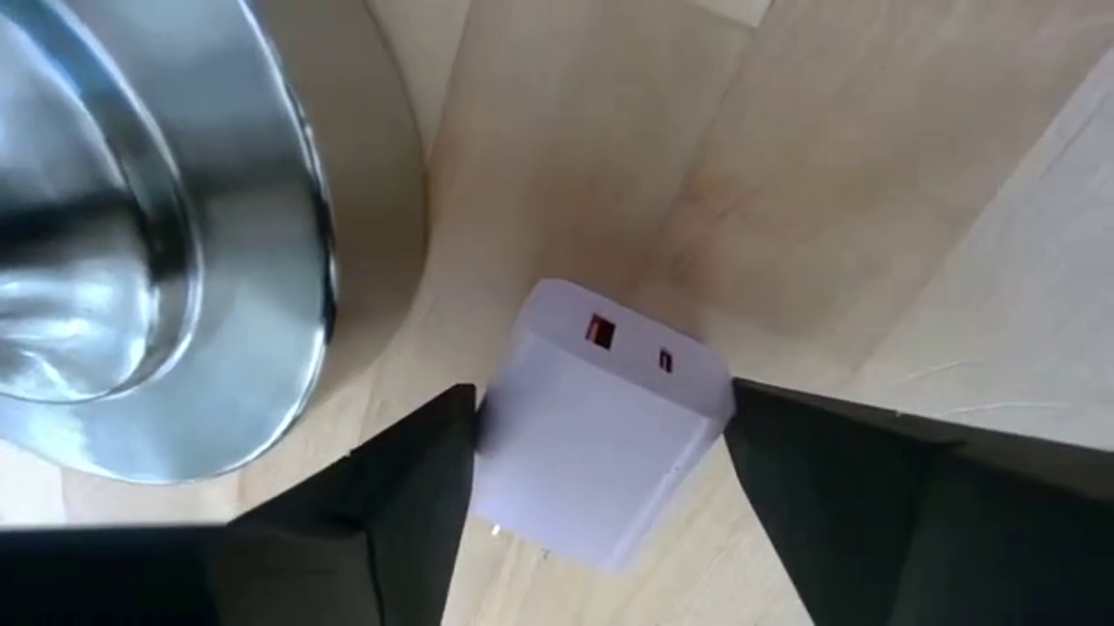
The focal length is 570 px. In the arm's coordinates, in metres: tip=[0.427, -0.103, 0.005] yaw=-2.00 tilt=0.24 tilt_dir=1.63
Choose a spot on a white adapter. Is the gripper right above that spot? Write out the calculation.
White adapter: at (610, 402)
Going straight down, the gripper lands at: (609, 407)
Gap right in the image ≈ 0.001 m
Gap up in the image ≈ 0.008 m
Image right, in the arm's axes = (cos(yaw), sin(yaw)) = (cos(-2.00), sin(-2.00)) = (-0.416, -0.909)
Image up, in the arm's axes = (-sin(yaw), cos(yaw)) = (0.909, -0.416)
Move = gap right × image right + gap up × image up = 0.001 × (-0.416, -0.909) + 0.008 × (0.909, -0.416) = (0.007, -0.004) m
New position = tip + move = (0.427, -0.103) + (0.007, -0.004) = (0.434, -0.107) m
Length of the move = √(0.007² + (-0.004)²) = 0.008 m
Lined up (within 0.02 m)? 0.008 < 0.02, so yes
